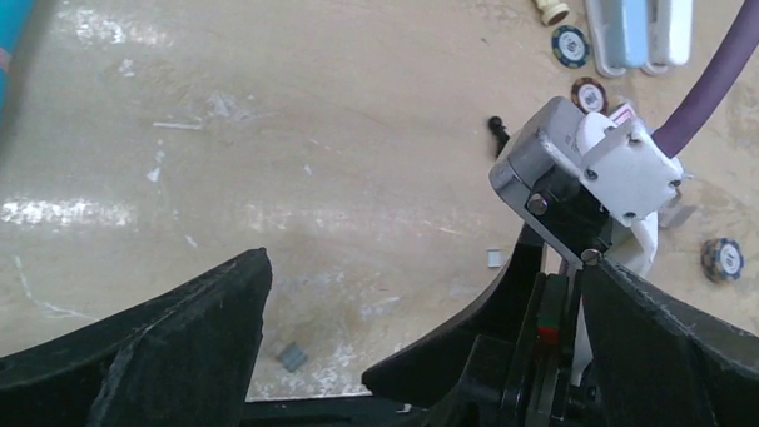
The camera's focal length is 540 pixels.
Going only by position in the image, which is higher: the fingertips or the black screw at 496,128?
the black screw at 496,128

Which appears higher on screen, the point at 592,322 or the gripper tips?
the gripper tips

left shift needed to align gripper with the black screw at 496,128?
no

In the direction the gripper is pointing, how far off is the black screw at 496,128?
22.1 cm

